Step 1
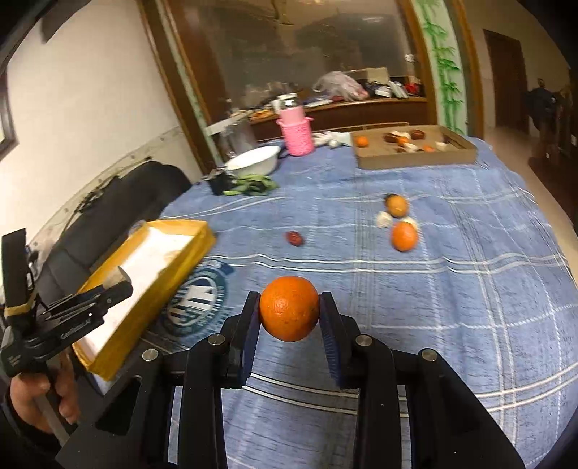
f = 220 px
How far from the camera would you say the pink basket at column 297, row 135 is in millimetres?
570
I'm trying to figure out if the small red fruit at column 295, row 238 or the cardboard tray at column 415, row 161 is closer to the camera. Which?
small red fruit
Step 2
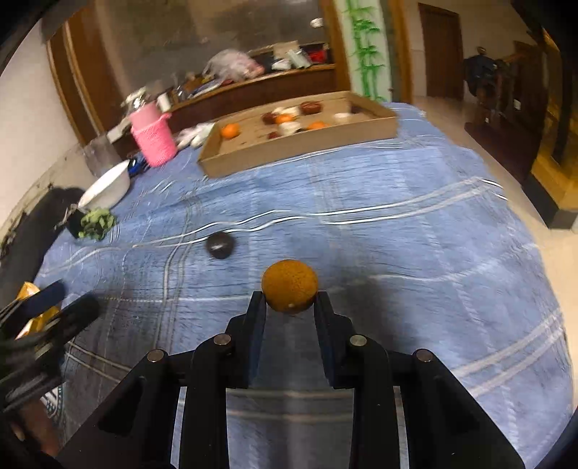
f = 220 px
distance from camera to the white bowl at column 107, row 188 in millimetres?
316
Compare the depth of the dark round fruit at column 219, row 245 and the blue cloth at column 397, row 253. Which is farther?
dark round fruit
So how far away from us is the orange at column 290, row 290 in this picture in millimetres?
112
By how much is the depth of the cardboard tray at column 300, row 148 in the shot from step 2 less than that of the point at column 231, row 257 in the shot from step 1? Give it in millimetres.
58
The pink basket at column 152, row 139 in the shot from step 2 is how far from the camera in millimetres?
378
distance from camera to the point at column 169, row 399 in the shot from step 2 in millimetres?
51
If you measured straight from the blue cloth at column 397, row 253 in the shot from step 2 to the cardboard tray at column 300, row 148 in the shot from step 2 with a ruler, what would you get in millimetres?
193
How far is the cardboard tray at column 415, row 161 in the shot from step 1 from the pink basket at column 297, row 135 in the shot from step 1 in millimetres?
327
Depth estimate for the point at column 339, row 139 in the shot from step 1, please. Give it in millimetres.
591
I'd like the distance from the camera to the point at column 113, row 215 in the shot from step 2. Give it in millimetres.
311
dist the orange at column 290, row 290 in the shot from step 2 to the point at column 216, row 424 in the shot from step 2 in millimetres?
78
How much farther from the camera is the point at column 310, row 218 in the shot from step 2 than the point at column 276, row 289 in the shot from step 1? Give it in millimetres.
94
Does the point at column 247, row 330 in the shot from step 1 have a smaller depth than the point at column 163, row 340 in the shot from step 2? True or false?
true
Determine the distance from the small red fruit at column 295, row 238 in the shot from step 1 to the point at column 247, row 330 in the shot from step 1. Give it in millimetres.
233
